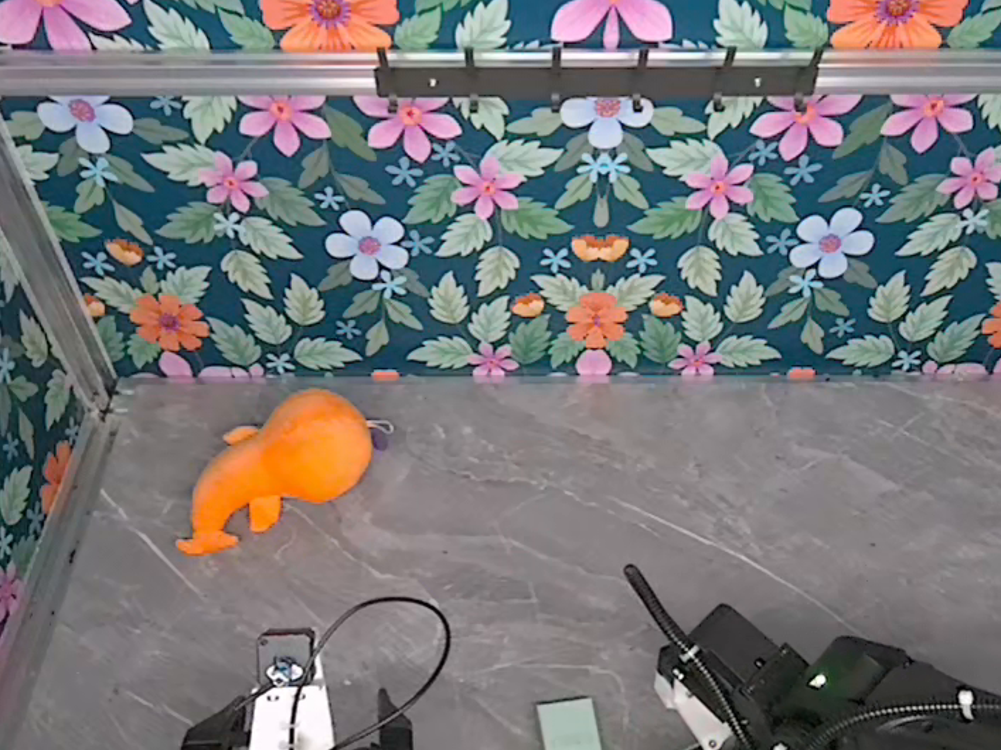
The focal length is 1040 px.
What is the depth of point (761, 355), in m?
1.235
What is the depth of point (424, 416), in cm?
120.2
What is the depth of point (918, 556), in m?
1.075
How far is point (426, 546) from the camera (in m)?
1.089
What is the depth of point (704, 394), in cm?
122.8
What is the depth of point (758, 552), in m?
1.079
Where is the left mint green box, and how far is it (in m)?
(569, 736), 0.920 m
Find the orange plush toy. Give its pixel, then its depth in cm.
(313, 447), 108.2 cm
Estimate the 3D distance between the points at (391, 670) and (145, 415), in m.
0.465
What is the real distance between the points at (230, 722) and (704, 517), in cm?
58.8
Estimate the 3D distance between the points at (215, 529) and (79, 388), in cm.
31.5
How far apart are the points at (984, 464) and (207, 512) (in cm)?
84.8
